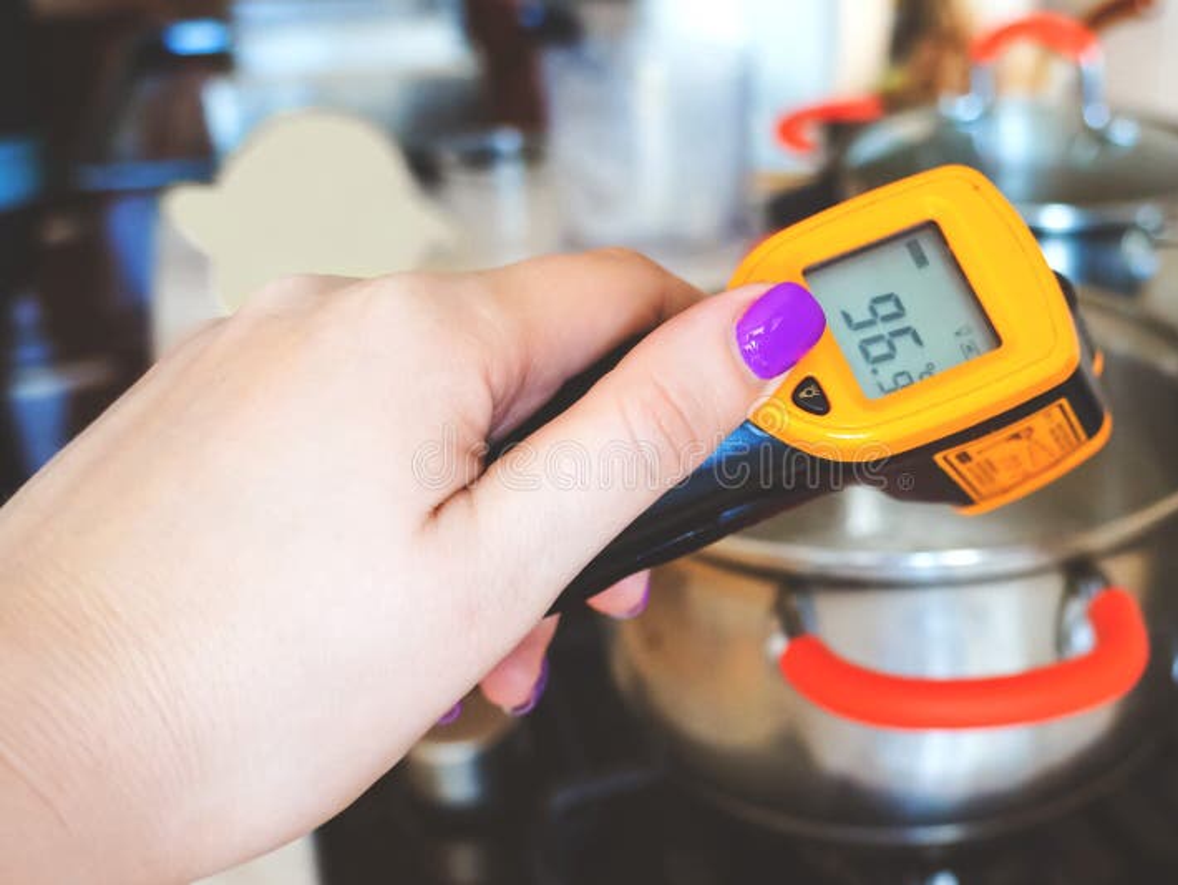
distance from the metal pot rim at <1007, 555> to the cooking pot at <944, 628>? Round it.
About 4 centimeters.
What depth would a depth sensor at the camera report for the cooking pot at <944, 628>? Round it.
About 59 centimeters.
Estimate how far from the lens the orange pot handle at <984, 691> is. Round it.
About 56 centimeters.
